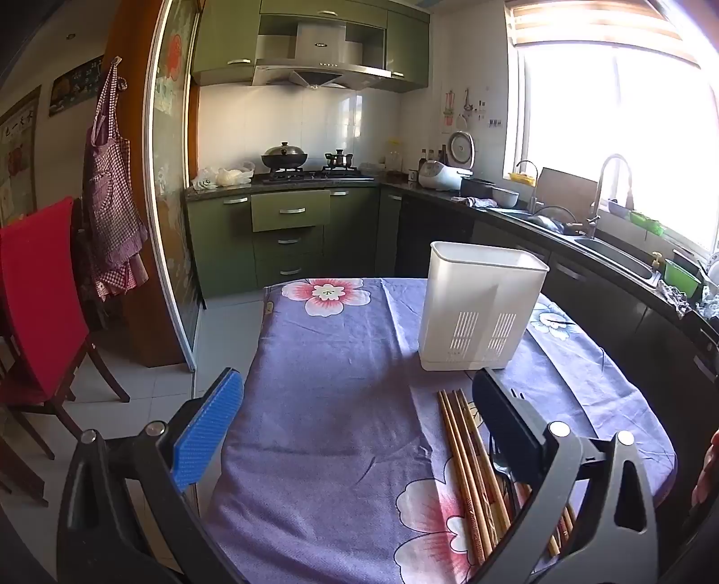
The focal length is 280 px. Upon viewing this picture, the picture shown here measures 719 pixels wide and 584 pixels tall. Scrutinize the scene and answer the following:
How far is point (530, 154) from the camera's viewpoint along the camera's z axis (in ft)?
4.411

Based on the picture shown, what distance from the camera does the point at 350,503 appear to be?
19.1 centimetres

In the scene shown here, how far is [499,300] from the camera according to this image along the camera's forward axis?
0.288m

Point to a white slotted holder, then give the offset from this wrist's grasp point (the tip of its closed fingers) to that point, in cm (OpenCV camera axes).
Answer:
(481, 306), offset (14.2, -2.1, 16.2)

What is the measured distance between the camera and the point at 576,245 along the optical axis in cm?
72.5

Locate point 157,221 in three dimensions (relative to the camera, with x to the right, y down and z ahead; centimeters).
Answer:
(-81.2, -29.5, 88.1)

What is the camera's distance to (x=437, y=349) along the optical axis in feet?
1.077

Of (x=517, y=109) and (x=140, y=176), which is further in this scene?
(x=517, y=109)

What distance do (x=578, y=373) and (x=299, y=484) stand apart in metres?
0.425

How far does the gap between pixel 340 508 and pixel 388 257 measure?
1.770 m

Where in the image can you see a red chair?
(41, 306)

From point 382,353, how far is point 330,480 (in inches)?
7.81

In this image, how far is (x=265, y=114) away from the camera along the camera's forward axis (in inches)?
68.46

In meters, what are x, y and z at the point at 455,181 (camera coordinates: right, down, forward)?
(0.575, -0.657, 1.449)

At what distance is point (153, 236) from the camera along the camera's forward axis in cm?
87.8

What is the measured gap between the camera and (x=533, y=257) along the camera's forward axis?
1.001 feet

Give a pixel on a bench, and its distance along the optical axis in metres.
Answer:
(324, 404), 0.294 metres

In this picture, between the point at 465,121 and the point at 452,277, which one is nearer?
the point at 452,277

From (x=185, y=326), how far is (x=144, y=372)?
0.385 meters

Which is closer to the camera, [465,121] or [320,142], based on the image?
[465,121]
